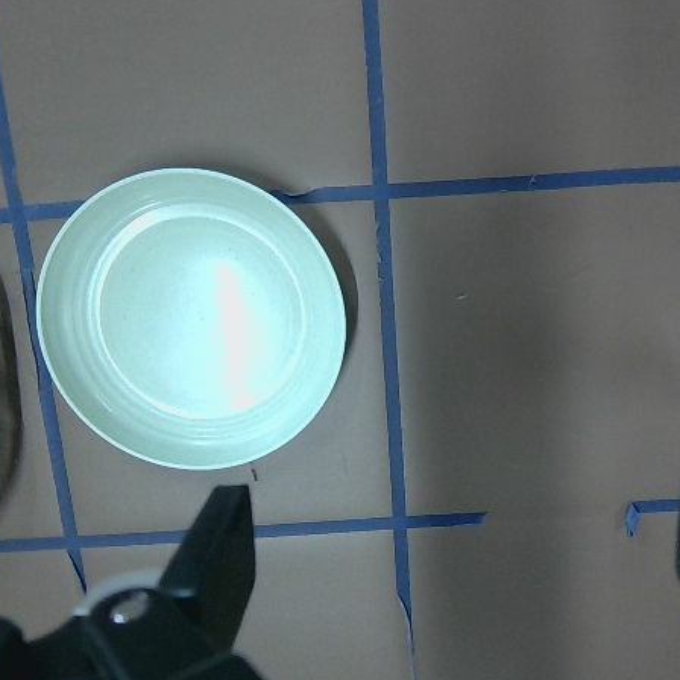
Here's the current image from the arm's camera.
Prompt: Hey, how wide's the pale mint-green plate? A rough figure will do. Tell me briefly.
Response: 0.20 m

